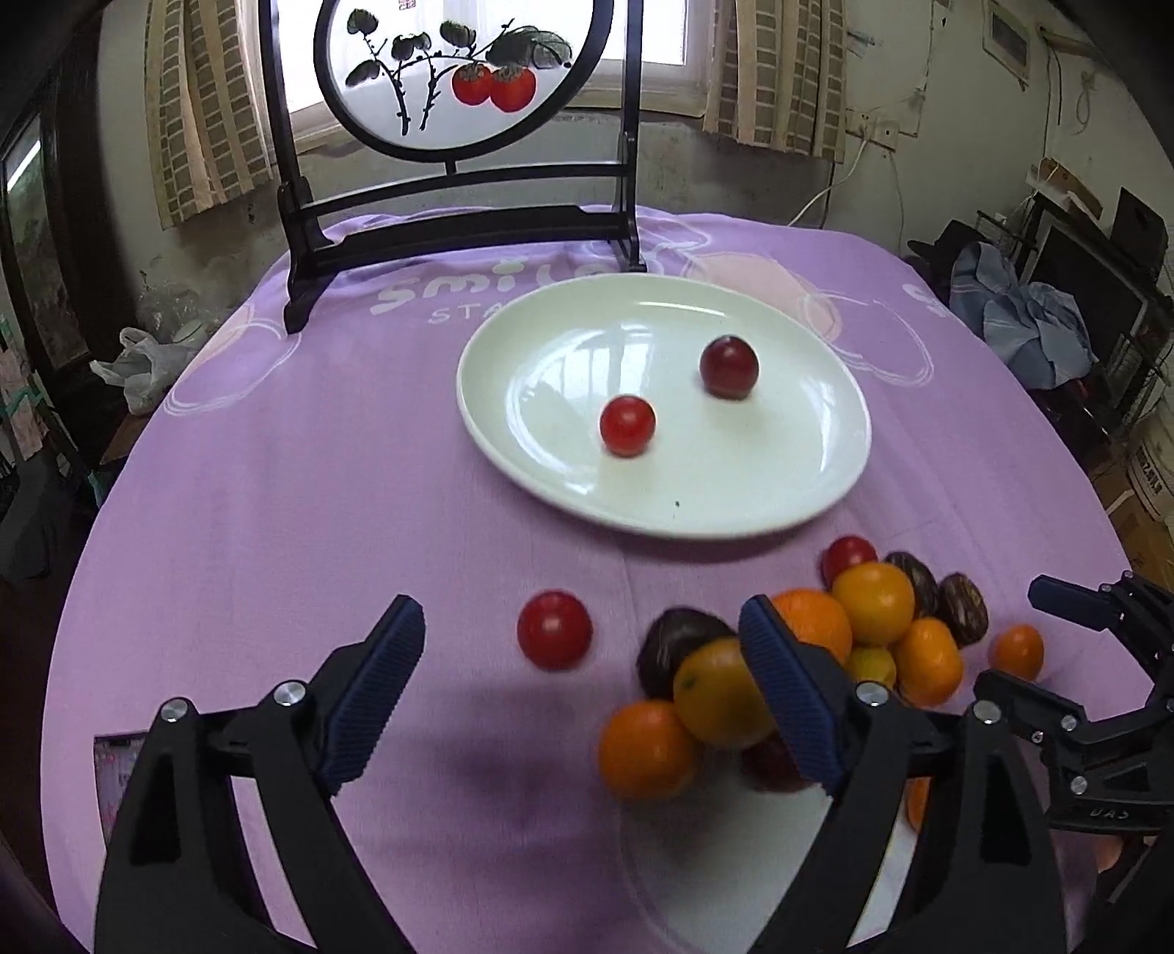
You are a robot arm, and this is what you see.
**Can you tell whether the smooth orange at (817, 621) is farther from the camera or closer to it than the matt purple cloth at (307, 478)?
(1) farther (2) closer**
2

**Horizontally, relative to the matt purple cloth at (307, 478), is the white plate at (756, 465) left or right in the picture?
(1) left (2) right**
2

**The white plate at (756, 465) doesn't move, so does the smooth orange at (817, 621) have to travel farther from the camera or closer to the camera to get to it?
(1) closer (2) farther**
2

